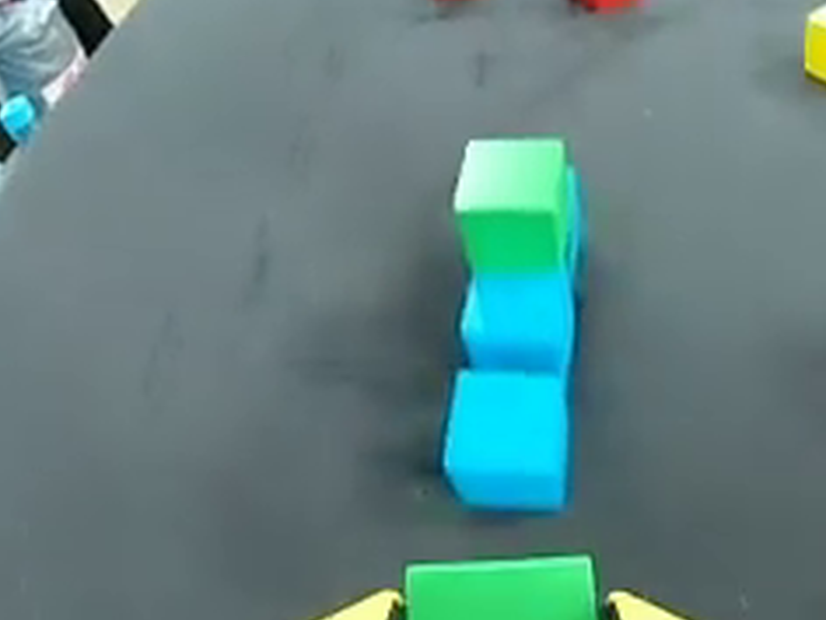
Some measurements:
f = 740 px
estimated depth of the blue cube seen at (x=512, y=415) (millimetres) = 206
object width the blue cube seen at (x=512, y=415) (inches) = 1.3
